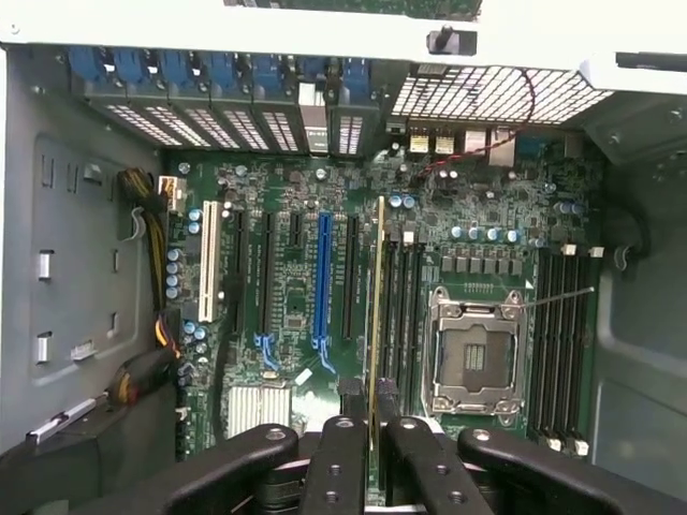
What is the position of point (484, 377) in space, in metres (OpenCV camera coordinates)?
(0.107, 0.086, 0.317)

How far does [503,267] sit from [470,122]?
10.8 centimetres

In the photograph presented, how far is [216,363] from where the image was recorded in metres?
0.306

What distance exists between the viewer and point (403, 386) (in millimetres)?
315

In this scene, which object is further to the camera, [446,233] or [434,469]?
[446,233]

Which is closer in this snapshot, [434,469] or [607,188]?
[434,469]

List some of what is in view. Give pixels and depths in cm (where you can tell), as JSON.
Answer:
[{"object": "green motherboard", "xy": [483, 209], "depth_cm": 31.7}, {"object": "ram", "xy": [378, 291]}, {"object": "open processor socket", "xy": [474, 359], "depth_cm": 31.7}]

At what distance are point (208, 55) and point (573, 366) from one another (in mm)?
318

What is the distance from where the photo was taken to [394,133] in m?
0.292

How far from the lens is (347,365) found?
1.043ft

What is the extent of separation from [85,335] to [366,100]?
0.194 metres

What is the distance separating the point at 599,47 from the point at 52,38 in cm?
22.1

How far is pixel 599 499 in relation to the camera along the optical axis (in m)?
0.078

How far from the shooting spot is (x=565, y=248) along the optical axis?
11.79 inches

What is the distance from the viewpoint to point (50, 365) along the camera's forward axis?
20.0 cm

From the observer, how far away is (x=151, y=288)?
0.307m

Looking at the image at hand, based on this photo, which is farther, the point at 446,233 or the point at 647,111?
the point at 446,233

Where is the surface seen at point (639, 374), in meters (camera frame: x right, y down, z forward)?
(0.197, 0.075, 0.277)
